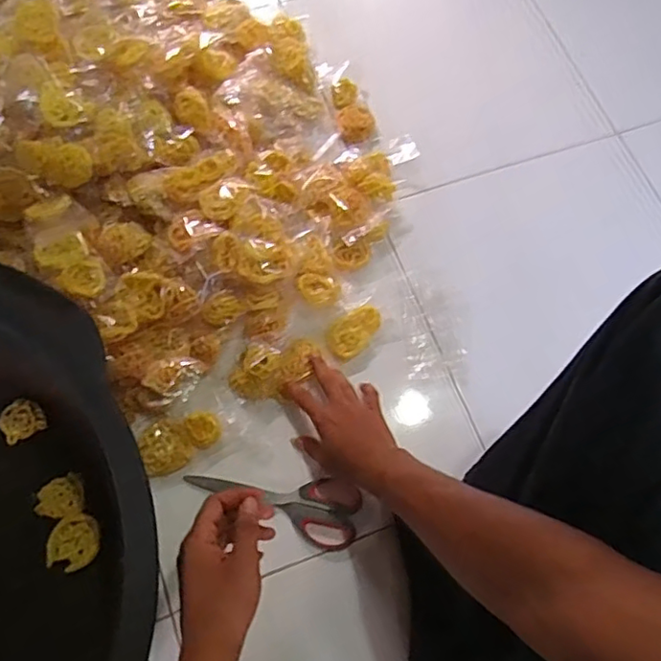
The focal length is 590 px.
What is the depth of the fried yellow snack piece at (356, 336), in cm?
74.6
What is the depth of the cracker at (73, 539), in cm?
63.0
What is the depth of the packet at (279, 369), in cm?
70.8
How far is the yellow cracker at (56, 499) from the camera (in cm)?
65.1
